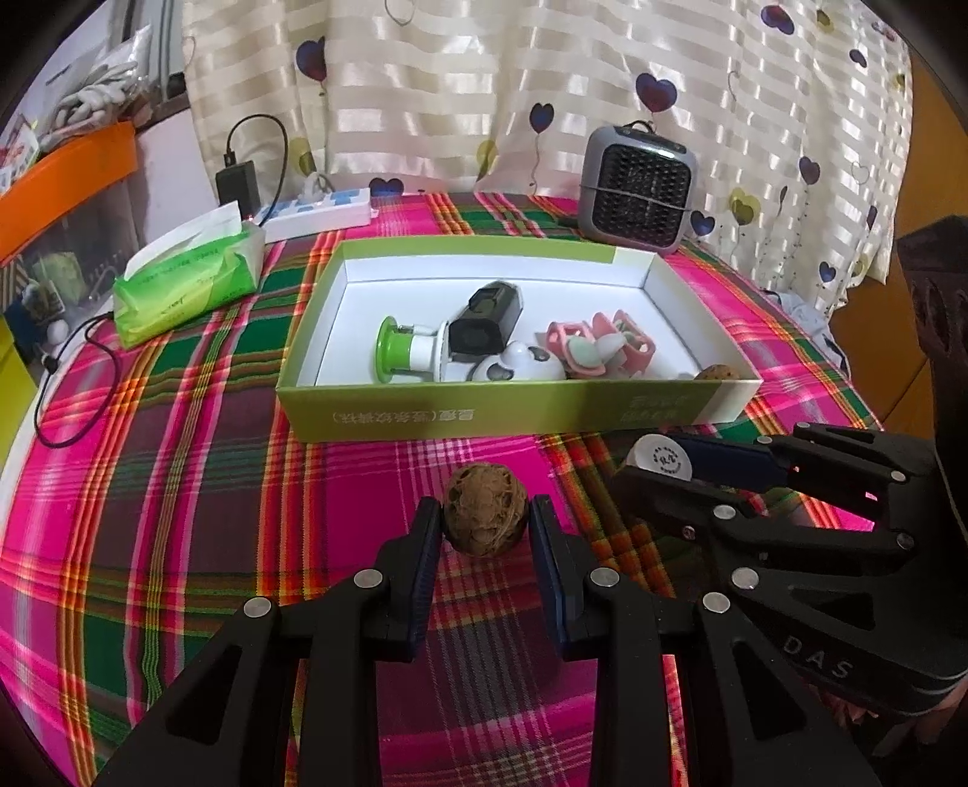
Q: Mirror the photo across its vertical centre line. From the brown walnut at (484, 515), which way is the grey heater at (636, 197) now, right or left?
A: left
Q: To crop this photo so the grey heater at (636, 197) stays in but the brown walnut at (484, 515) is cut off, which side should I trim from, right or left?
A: left
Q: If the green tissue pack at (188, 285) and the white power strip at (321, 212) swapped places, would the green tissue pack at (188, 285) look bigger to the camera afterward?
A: no
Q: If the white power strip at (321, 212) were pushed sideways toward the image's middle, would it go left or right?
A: right
